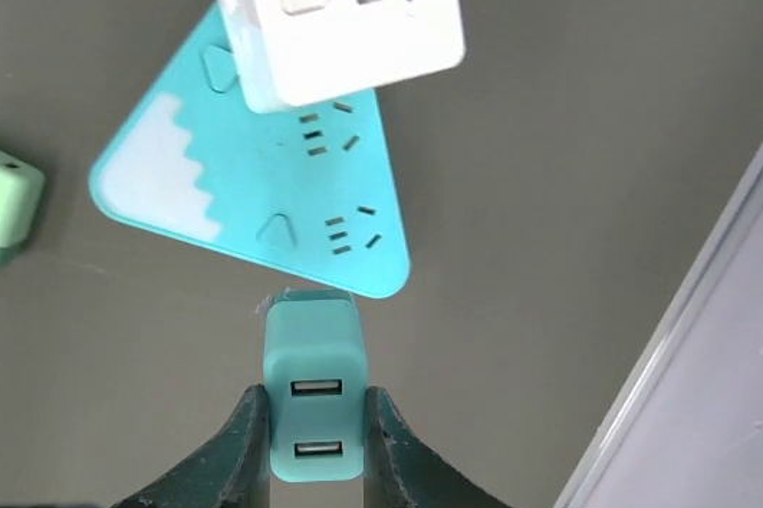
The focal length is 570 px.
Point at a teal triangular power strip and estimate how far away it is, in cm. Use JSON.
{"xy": [289, 191], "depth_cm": 22.3}
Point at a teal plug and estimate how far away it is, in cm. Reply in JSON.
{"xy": [315, 362], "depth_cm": 13.6}
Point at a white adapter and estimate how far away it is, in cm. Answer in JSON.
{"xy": [315, 39], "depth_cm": 15.4}
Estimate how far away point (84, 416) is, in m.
0.30
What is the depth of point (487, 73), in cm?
24.8
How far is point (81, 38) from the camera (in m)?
0.23
